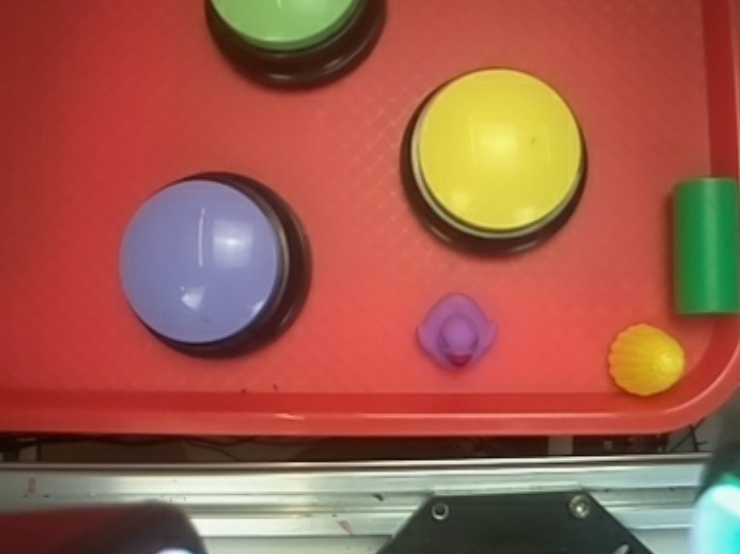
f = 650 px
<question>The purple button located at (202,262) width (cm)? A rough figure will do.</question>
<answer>7 cm</answer>
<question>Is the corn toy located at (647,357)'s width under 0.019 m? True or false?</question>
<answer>false</answer>
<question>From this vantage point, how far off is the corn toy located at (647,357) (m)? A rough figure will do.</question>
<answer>0.30 m</answer>
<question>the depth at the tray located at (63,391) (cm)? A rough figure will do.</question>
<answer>30 cm</answer>
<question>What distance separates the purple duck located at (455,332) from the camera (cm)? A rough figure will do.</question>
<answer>29 cm</answer>
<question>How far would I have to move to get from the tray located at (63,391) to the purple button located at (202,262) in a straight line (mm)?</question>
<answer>103 mm</answer>
